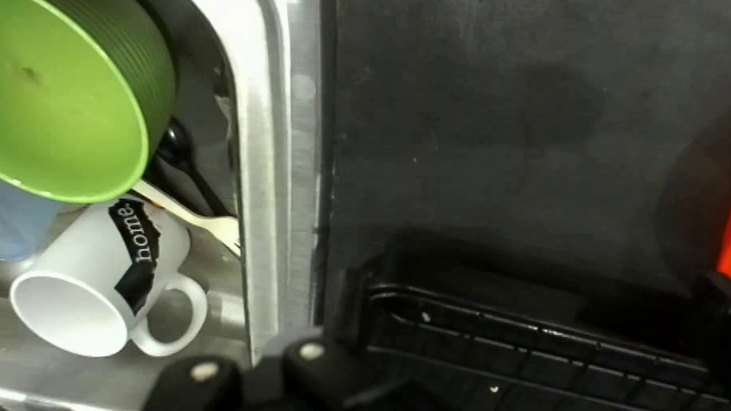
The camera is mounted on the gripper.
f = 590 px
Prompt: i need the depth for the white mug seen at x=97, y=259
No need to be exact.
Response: 439 mm

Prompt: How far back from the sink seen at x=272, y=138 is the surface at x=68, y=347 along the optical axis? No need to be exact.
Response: 199 mm

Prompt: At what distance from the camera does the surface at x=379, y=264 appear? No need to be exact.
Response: 275 mm

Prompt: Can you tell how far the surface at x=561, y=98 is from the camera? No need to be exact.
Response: 233 mm

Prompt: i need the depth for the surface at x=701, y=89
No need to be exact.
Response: 218 mm

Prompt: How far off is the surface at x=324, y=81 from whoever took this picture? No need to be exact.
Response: 247 mm

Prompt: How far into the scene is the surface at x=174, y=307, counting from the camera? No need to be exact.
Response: 518 mm

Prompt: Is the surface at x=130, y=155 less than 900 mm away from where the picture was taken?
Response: yes

